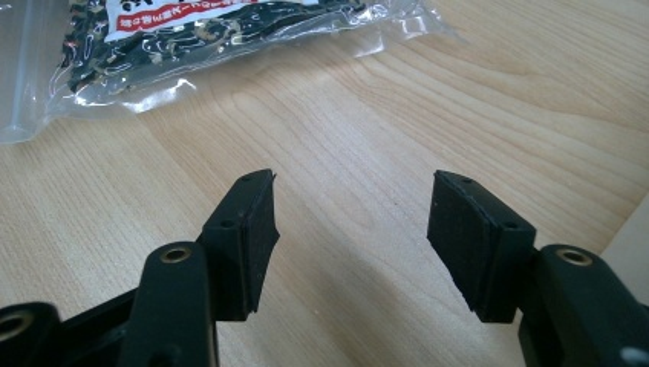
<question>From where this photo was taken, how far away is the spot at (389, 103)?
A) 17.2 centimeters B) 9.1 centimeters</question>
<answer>A</answer>
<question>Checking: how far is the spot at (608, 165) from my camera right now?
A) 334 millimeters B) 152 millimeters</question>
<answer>B</answer>
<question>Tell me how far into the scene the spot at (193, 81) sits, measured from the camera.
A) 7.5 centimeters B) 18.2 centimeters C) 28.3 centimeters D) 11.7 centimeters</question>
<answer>B</answer>
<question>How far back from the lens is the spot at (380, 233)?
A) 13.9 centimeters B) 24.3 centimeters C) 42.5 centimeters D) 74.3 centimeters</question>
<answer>A</answer>
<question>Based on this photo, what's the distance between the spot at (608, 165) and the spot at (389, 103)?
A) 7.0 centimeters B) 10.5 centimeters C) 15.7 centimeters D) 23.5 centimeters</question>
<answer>B</answer>
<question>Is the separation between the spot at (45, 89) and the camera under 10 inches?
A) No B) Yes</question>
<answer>B</answer>
